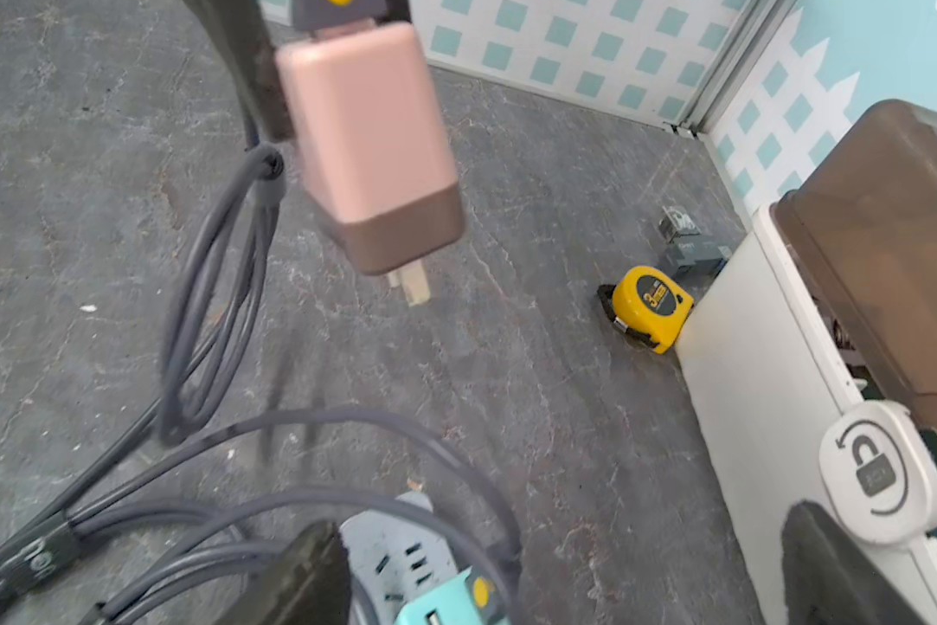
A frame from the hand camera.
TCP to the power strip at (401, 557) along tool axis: 10.8 cm
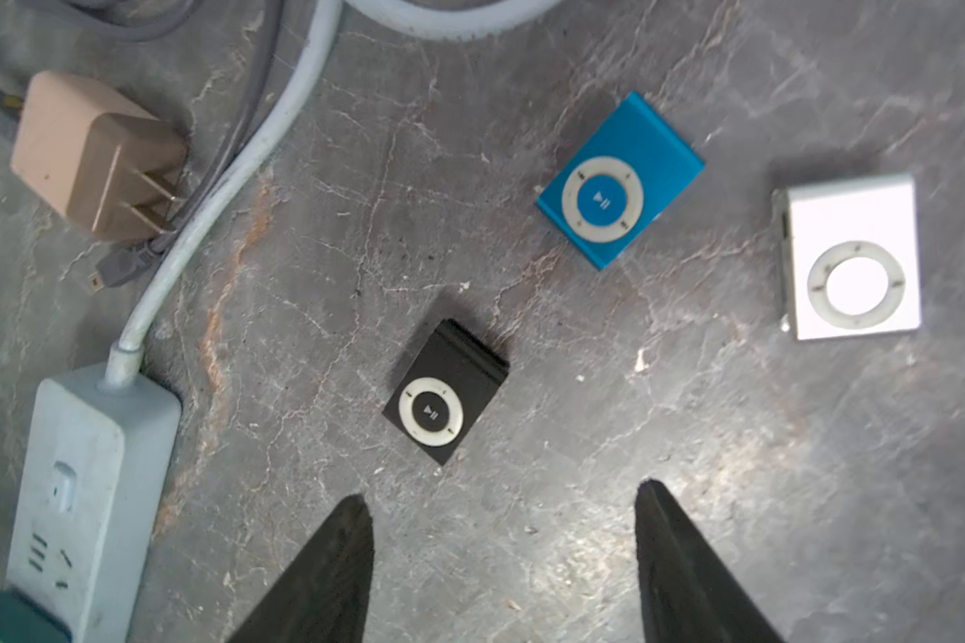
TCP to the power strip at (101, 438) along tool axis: 6.2 cm
